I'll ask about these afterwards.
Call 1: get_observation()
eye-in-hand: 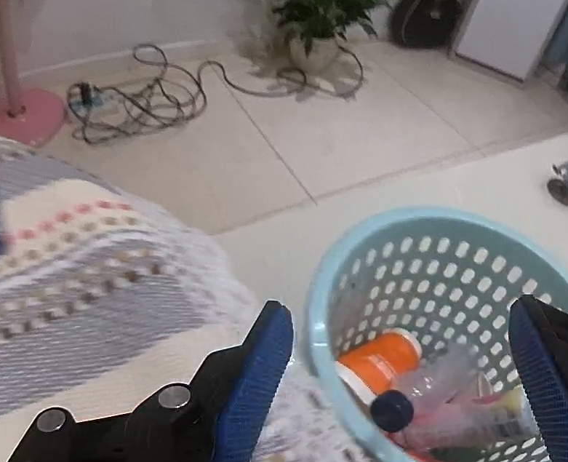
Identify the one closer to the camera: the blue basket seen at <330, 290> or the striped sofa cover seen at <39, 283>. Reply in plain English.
Closer: the striped sofa cover
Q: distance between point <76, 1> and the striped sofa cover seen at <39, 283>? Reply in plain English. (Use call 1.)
Somewhere around 1559 millimetres.
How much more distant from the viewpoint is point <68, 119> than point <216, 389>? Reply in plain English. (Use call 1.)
It's 1316 millimetres farther away.
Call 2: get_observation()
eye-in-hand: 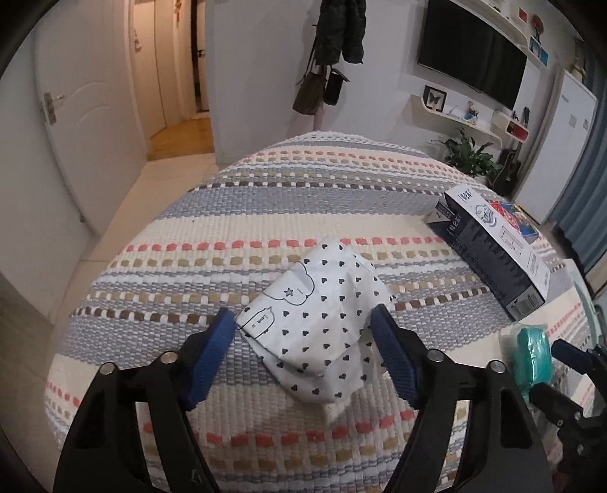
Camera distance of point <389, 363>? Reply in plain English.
Looks like 95 millimetres.
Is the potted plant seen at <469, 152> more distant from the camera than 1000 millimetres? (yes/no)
yes
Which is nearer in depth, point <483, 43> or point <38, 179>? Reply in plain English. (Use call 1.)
Point <38, 179> is the nearer one.
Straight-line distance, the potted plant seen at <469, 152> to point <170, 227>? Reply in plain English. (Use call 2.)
About 1878 millimetres, straight-line.
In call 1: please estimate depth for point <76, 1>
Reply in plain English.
1357 millimetres or so.
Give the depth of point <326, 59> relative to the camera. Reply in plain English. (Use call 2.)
That's 804 millimetres.
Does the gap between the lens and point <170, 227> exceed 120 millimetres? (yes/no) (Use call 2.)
yes
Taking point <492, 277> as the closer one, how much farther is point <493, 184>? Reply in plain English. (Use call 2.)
Point <493, 184> is 1534 millimetres farther back.
